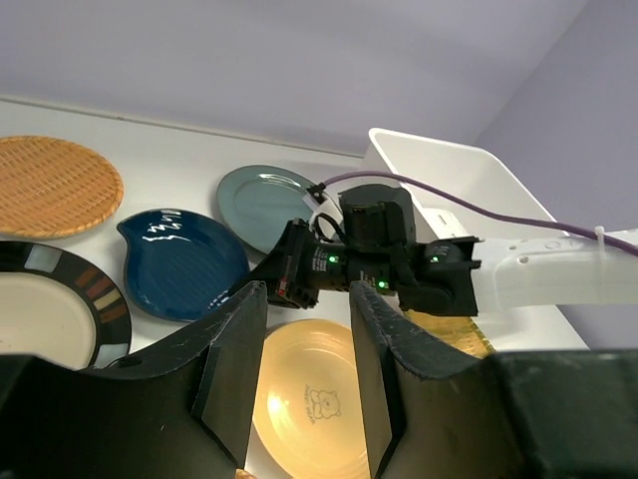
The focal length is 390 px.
1. Figure out whether pixel x=123, y=449 or pixel x=499, y=306 is nearer the camera.
Pixel x=123, y=449 is the nearer one.
2. Do you think pixel x=40, y=330 or pixel x=537, y=123 is closer to the camera?
I'd say pixel x=40, y=330.
3. Say the depth of pixel x=582, y=296. Roughly is fine.
Maybe 33 cm.
4. Would pixel x=154, y=322 be farther from the viewpoint than pixel x=498, y=23? Answer yes or no.
no
